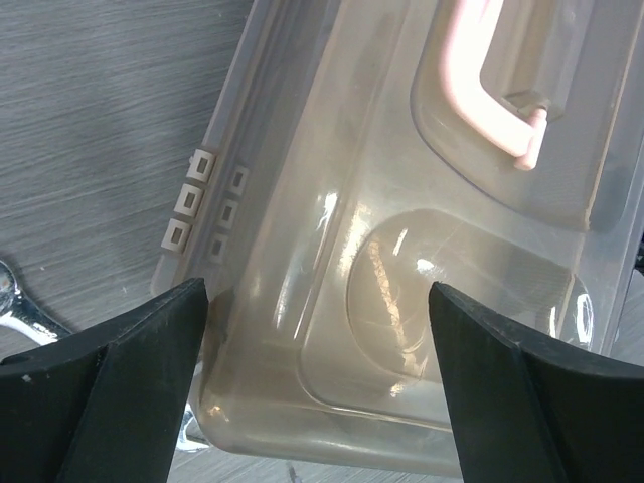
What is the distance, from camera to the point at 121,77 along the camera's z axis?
0.289 meters

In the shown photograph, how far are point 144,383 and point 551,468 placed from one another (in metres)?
0.090

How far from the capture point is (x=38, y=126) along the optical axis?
0.271 meters

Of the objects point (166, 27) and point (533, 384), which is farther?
point (166, 27)

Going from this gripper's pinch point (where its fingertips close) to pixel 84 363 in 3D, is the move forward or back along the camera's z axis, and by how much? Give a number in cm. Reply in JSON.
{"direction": "back", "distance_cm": 7.7}

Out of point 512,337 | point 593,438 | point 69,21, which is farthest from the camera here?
point 69,21

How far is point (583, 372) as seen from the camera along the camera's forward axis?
0.064m

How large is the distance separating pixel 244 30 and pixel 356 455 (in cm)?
30.5

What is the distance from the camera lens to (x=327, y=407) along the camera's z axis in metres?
0.142

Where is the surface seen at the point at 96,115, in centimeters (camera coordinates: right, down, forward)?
(-16.5, -9.3, 28.4)

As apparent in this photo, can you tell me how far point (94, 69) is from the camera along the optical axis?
282mm

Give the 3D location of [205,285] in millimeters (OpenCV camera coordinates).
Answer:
(-43, 15, 144)

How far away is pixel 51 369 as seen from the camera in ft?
0.210

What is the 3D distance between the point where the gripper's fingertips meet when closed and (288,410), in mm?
44

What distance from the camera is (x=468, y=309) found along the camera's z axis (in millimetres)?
112

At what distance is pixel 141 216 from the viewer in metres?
0.300

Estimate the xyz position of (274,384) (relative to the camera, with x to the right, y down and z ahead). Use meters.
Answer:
(-0.017, 0.049, 0.136)

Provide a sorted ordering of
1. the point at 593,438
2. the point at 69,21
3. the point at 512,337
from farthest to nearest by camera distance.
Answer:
the point at 69,21 > the point at 512,337 > the point at 593,438

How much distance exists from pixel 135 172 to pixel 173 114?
54 mm

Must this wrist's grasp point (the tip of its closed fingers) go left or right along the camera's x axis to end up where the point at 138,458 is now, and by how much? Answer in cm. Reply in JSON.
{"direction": "left", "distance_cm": 4.2}

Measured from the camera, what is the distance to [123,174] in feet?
0.962

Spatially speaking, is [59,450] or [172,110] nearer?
[59,450]

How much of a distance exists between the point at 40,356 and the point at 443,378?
11.1cm

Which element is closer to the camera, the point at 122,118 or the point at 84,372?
the point at 84,372

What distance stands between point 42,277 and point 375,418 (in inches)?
10.12

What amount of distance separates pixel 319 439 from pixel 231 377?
0.039 metres

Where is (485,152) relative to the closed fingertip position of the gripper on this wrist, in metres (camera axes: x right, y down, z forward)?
(0.074, -0.057, 0.023)
